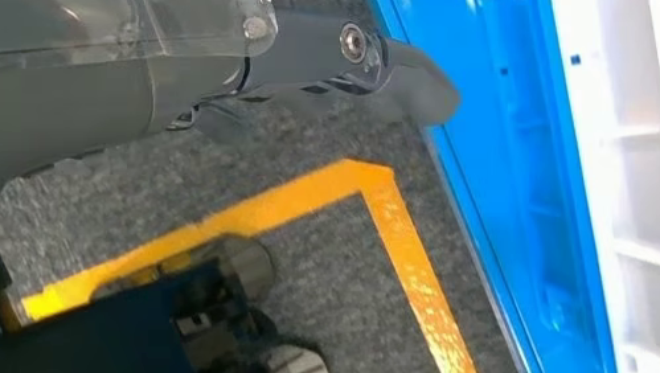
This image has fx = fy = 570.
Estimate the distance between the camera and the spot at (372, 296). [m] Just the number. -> 0.550
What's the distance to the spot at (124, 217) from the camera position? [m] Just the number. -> 0.540
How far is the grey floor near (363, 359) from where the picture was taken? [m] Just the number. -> 0.554
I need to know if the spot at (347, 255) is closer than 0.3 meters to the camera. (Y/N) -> N
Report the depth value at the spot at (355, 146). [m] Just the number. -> 0.539
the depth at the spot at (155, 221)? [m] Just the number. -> 0.540
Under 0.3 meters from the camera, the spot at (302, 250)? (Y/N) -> N
